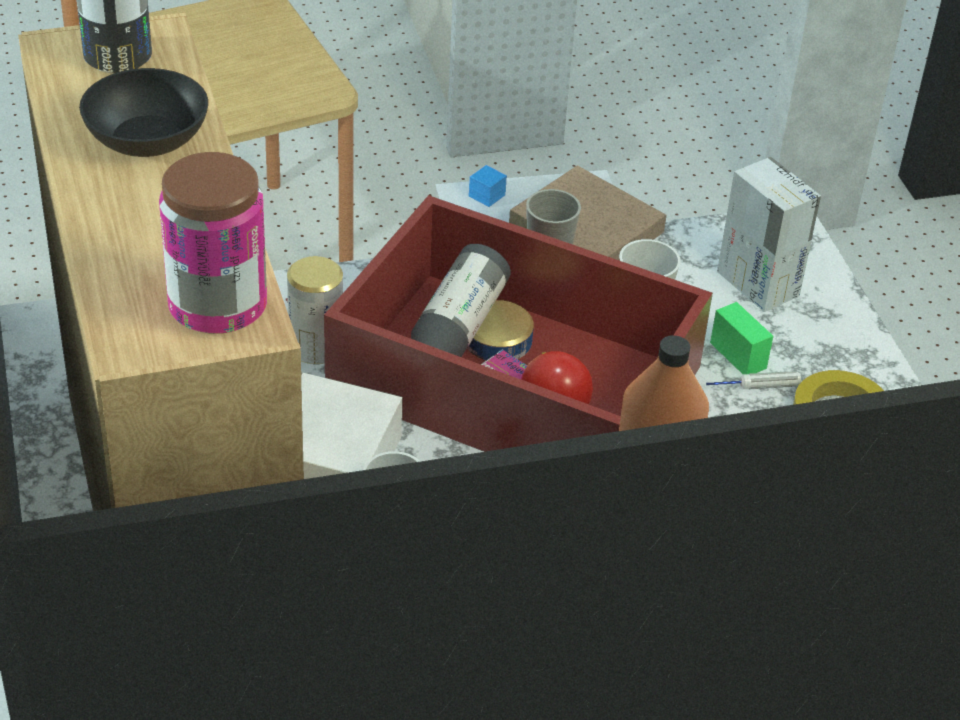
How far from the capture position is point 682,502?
1674mm

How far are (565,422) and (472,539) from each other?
18.01 inches

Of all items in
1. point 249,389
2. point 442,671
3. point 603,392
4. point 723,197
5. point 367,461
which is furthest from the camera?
point 723,197

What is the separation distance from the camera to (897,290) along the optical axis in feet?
12.14

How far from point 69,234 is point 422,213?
724mm

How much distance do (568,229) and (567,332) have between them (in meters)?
0.13

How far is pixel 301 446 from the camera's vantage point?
63.62 inches

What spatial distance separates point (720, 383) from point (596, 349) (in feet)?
0.52

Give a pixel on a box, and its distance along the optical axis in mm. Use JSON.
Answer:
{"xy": [741, 339], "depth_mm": 2258}

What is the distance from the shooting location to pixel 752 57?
429.7cm

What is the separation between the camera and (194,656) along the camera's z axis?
1.65 m

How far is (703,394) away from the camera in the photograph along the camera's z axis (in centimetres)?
189.1

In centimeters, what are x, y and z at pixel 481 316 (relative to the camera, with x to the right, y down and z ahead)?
(0.2, -5.2, 222.8)

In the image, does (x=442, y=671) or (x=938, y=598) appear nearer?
(x=442, y=671)

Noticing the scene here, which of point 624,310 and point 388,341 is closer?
point 388,341

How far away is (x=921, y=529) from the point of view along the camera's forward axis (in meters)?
1.79

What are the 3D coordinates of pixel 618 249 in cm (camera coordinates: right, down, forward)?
(17.8, -14.2, 240.2)

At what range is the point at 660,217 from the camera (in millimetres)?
2454
